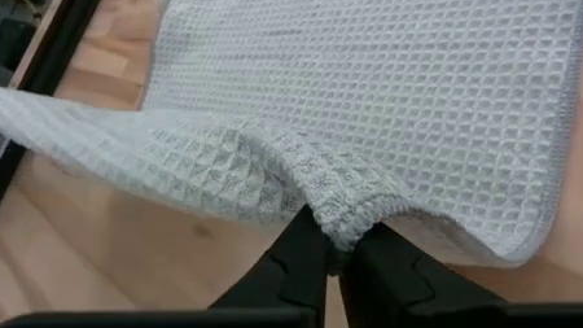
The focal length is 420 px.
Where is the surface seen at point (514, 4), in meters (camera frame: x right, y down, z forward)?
(0.116, -0.083, 0.215)

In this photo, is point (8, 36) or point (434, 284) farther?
point (8, 36)

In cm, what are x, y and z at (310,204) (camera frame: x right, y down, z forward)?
(0.4, 0.9, 9.3)

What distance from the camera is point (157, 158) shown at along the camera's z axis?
16.0cm

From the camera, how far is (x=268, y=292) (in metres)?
0.062

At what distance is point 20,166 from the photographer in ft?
1.771

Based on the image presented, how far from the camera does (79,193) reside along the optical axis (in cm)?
42.3

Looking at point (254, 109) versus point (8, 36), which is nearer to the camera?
point (254, 109)

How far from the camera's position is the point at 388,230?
86 mm

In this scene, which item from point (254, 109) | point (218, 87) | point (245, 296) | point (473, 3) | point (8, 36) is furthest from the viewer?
point (8, 36)

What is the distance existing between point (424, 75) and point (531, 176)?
0.080m

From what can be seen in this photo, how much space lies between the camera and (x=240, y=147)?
0.141 metres

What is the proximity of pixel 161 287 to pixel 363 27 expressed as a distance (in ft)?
0.751

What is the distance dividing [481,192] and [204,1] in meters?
0.315

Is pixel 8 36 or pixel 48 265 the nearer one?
pixel 48 265

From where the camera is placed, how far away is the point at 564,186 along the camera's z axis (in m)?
0.178

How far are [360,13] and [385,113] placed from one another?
80 millimetres

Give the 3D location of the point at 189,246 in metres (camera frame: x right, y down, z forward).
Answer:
(-0.072, 0.059, 0.304)

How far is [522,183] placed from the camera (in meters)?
0.187

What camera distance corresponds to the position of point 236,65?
33.8 centimetres

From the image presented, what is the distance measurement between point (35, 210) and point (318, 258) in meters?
0.493

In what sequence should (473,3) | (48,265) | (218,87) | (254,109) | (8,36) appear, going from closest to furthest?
1. (473,3)
2. (254,109)
3. (218,87)
4. (48,265)
5. (8,36)
